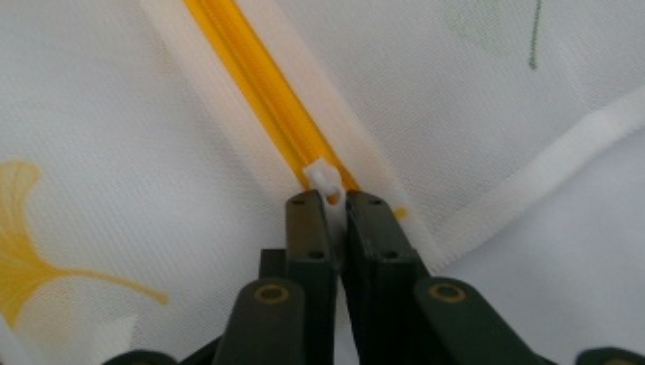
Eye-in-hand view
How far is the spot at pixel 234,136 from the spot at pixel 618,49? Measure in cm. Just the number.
12.1
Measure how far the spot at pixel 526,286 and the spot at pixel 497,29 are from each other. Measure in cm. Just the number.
7.8
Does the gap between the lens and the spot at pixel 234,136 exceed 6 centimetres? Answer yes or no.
Yes.
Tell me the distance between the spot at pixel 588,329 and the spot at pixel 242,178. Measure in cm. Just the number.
11.9
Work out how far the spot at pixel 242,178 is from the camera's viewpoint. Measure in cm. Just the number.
12.2
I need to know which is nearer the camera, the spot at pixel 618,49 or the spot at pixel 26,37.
spot at pixel 26,37
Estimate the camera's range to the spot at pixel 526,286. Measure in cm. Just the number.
13.2
